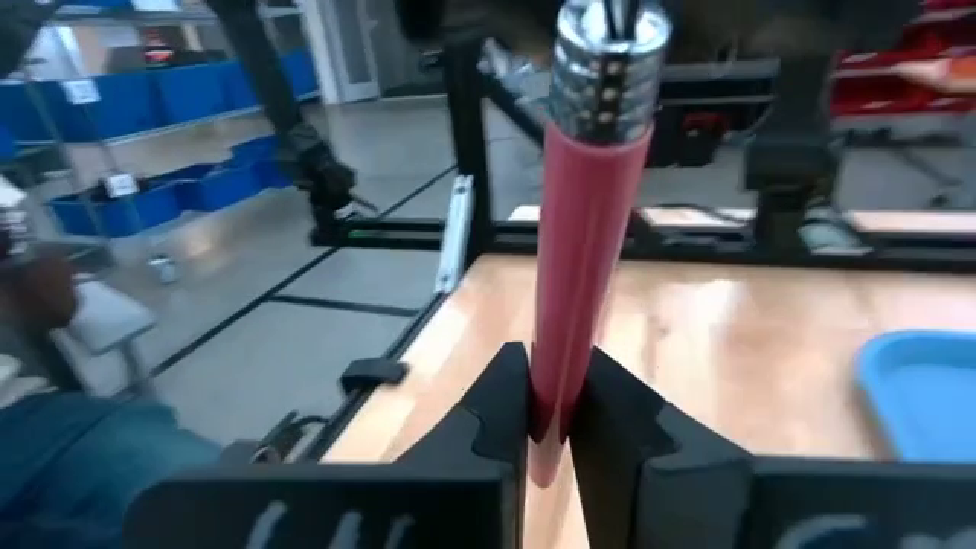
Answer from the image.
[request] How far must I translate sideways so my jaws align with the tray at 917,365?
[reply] 31.5 cm to the right or so.
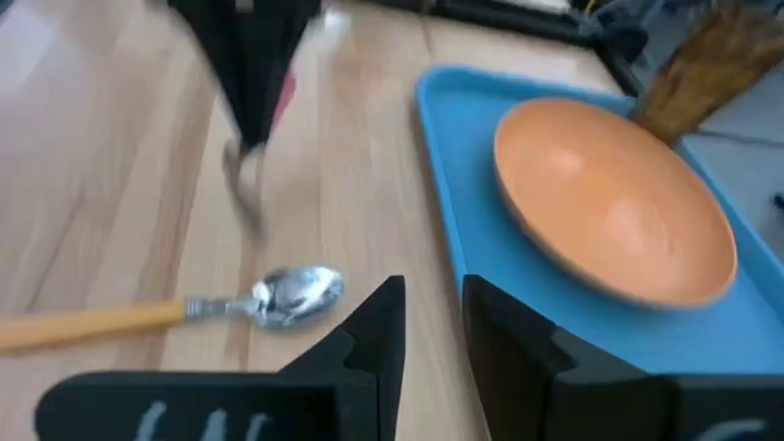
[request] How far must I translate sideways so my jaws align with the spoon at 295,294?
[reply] 7.1 cm to the left or so.
